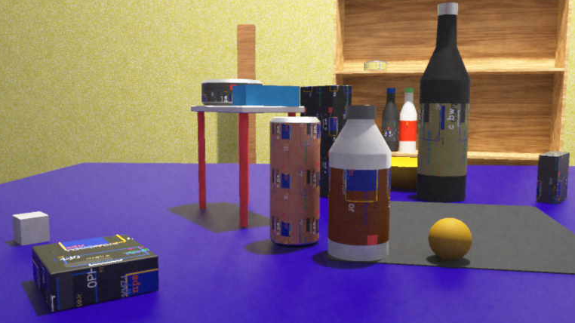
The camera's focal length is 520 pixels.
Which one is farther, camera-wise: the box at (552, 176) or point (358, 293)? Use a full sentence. Looking at the box at (552, 176) and point (358, 293), the one further back is the box at (552, 176).
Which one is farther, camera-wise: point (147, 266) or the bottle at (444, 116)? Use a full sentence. Looking at point (147, 266) and the bottle at (444, 116), the one further back is the bottle at (444, 116).
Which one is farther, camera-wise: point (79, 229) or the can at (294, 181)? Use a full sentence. Looking at point (79, 229) and the can at (294, 181), the one further back is point (79, 229).
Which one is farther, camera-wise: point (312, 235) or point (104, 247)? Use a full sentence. Looking at point (312, 235) and point (104, 247), the one further back is point (312, 235).
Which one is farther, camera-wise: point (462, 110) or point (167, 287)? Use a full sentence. Looking at point (462, 110) and point (167, 287), the one further back is point (462, 110).
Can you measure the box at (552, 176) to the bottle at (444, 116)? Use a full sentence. The vector from the box at (552, 176) to the bottle at (444, 116) has a length of 7.3 inches.
